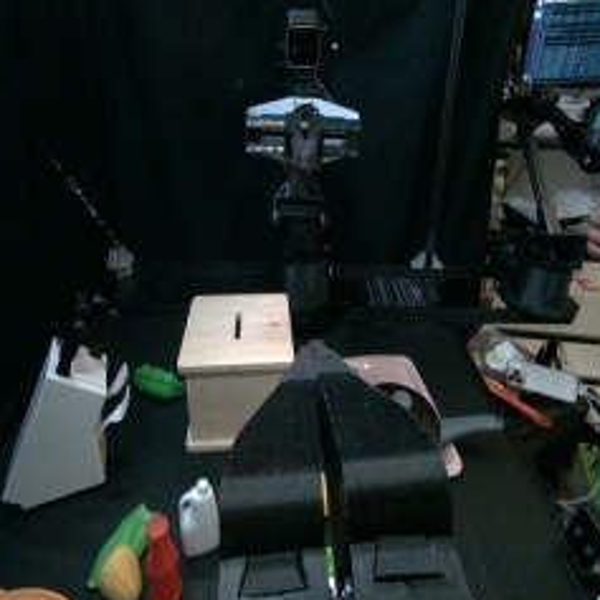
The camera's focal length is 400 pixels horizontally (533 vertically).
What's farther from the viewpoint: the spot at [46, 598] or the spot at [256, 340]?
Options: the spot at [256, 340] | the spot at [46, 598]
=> the spot at [256, 340]
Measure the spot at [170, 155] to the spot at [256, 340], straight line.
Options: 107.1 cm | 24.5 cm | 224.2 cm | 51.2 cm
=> 51.2 cm
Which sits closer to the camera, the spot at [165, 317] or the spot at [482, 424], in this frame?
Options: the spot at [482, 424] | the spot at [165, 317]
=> the spot at [482, 424]
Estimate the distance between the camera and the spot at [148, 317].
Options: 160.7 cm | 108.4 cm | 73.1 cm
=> 73.1 cm
